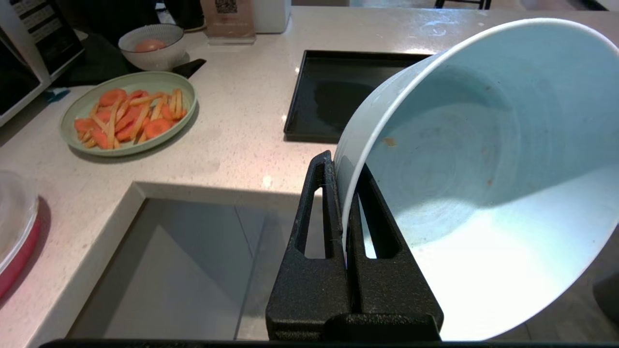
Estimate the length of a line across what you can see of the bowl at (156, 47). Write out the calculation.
Actual size ≈ 11.2 cm
Opposite edges: (119, 47), (184, 47)
Size in pixels = 184 - 119 = 65 px
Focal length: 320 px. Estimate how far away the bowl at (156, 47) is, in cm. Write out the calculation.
Distance from the camera = focal length × actual size / size in pixels = 320 × 11.2 / 65 = 55.1 cm
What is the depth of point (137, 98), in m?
0.493
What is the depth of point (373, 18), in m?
0.745
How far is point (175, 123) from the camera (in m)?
0.472
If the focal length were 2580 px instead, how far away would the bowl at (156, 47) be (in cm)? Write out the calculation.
Distance from the camera = focal length × actual size / size in pixels = 2580 × 11.2 / 65 = 444.6 cm
